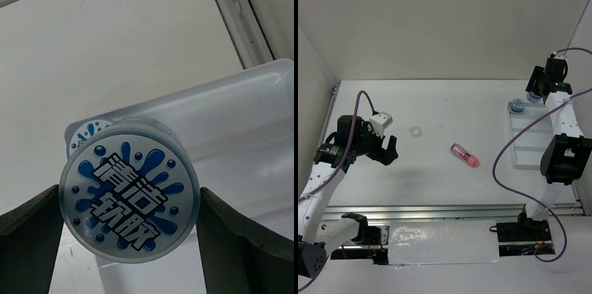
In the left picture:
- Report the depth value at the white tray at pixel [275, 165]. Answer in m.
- 0.342 meters
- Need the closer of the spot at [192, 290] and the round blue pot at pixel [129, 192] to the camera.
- the round blue pot at pixel [129, 192]
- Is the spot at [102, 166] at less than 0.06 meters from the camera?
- no
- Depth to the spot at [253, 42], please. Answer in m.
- 0.365 meters
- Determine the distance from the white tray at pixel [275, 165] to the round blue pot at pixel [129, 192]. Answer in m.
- 0.262 meters
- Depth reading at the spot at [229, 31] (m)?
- 0.369 meters
